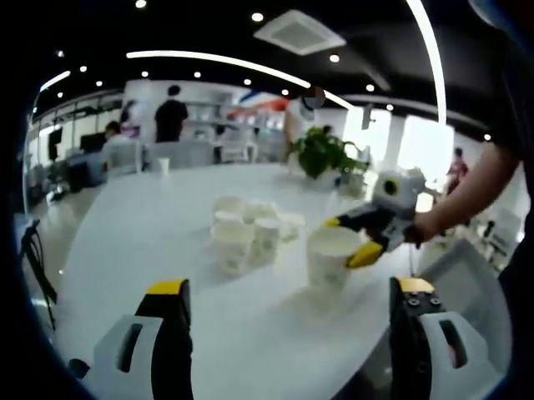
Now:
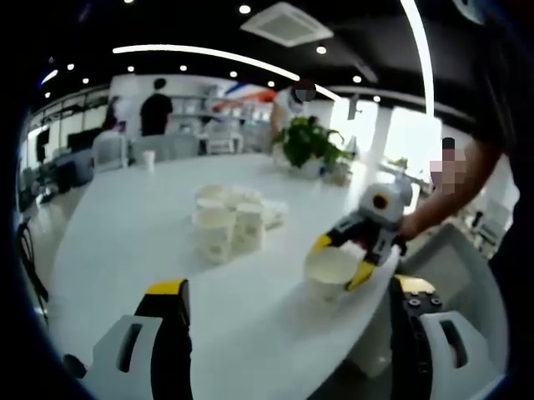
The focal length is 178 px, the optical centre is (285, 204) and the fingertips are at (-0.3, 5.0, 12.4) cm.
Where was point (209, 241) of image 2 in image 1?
[227, 255]
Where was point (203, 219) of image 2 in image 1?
[221, 233]
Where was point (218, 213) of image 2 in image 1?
[236, 227]
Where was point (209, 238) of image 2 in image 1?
[227, 253]
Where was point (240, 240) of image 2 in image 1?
[257, 254]
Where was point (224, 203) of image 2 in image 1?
[241, 216]
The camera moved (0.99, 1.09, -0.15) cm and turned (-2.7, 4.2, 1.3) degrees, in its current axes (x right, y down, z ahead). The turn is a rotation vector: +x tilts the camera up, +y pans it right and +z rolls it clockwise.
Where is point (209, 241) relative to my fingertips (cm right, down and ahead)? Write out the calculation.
In image 1: (227, 255)
Lens distortion: small
With the camera's turn undone = (227, 255) rotated by (2.7, -4.2, -1.3) degrees = (214, 249)
Shift in y = 249 - 241 = 8 px, too small to triangulate
Depth by eye ≈ 26.0 cm
Right of the camera ≈ -11.9 cm
Down from the camera ≈ 5.8 cm
From the fingertips = (right, down, depth) - fingertips = (-11.9, 5.8, 26.0) - (-0.3, 5.0, 12.4) = (-11.6, 0.8, 13.6) cm
Between the fingers? no
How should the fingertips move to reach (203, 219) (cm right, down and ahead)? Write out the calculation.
In image 1: (221, 233)
Lens distortion: small
With the camera's turn undone = (221, 233) rotated by (2.7, -4.2, -1.3) degrees = (207, 227)
Shift in y = 227 - 219 = 8 px, too small to triangulate
Depth by eye ≈ 27.1 cm
Right of the camera ≈ -13.5 cm
Down from the camera ≈ 2.4 cm
From the fingertips = (right, down, depth) - fingertips = (-13.5, 2.4, 27.1) - (-0.3, 5.0, 12.4) = (-13.2, -2.6, 14.7) cm
Between the fingers? no
